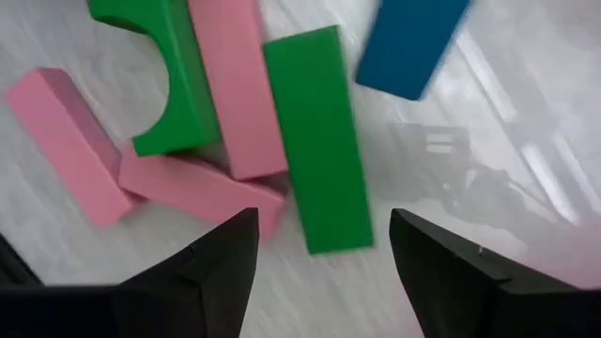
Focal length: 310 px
[request] Determine where the pink bar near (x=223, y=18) lies with respect to the gripper's fingertips, reporting x, y, z in centimetres with camera axes x right, y down, z forward.
[reply] [-3.9, -7.5, 0.4]
